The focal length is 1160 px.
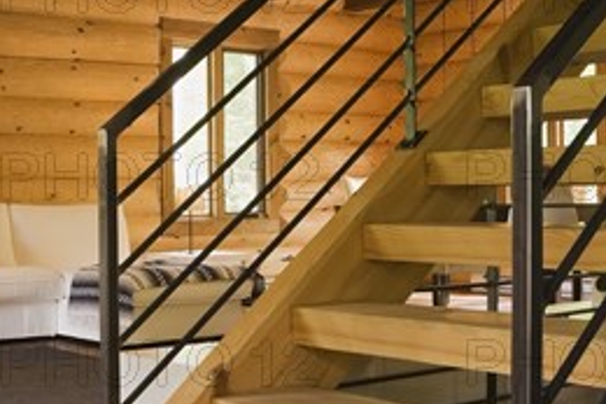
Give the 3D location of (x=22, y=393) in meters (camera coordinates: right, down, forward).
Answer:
(-1.19, 0.81, 4.86)

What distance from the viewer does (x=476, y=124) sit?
3.26m

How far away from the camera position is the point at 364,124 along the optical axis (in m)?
10.2

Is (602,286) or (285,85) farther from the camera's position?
(285,85)

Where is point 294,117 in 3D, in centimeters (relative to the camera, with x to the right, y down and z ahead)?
(-7, -68, 946)

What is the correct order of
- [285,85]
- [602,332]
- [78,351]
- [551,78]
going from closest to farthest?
[551,78] → [602,332] → [78,351] → [285,85]

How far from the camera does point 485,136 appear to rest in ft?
10.8

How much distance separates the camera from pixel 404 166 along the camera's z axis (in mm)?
3073

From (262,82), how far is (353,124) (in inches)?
41.1

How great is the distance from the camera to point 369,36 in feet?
32.6

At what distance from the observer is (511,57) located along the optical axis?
3.39 meters

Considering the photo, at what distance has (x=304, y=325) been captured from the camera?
109 inches

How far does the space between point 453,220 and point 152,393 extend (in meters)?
1.01

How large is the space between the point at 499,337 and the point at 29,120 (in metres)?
5.87

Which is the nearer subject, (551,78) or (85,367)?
(551,78)

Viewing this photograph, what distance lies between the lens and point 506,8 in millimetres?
10255

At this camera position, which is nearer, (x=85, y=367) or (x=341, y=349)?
(x=341, y=349)

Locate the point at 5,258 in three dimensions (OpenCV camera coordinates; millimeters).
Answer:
(-1833, 344, 7077)

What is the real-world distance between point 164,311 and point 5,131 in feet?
7.20

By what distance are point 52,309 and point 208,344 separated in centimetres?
309

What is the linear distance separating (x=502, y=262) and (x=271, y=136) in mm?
6840

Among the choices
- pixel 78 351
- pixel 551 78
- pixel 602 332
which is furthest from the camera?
pixel 78 351

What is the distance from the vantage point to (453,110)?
3200mm
